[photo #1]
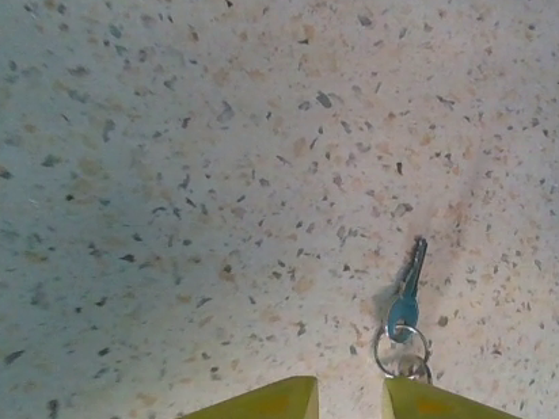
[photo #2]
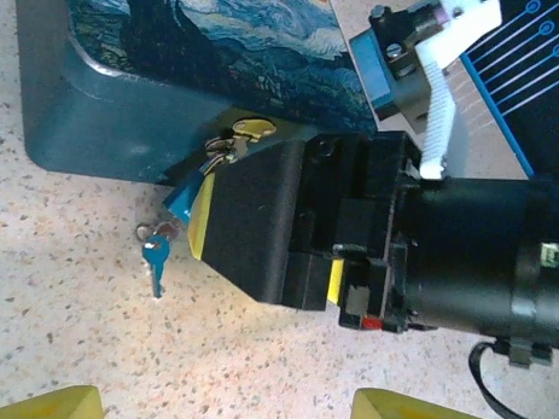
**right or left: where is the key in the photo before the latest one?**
right

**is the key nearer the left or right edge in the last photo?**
left

